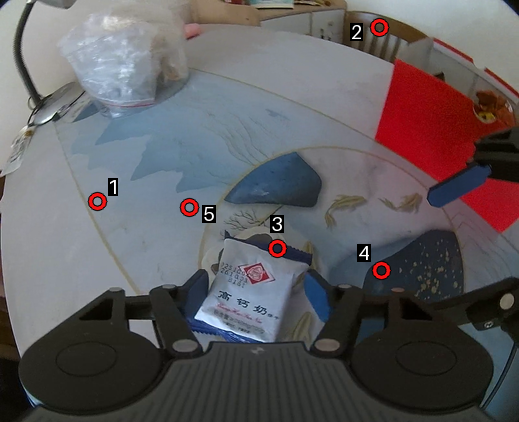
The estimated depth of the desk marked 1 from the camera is 238 mm.
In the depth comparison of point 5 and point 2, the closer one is point 5.
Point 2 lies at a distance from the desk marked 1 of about 1159 mm.
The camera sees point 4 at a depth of 176 mm.
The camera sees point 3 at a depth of 159 mm.
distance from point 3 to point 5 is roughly 104 mm
